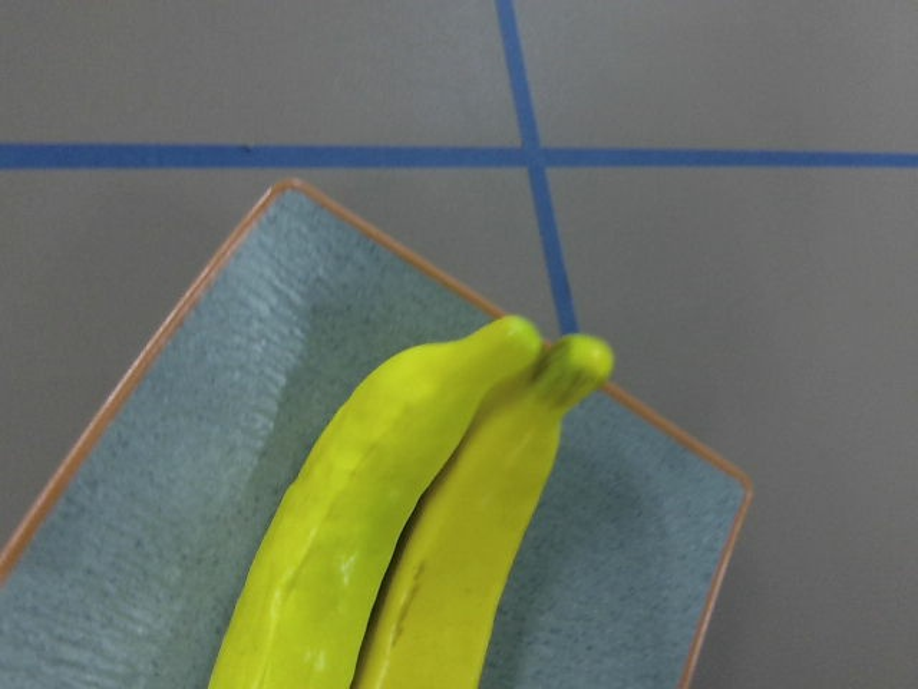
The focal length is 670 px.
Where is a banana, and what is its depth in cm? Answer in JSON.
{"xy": [428, 635], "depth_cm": 20.1}
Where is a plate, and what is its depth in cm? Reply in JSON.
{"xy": [125, 563], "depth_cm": 18.5}
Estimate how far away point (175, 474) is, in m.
0.194
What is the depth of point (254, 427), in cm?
20.9
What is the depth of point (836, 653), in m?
0.343
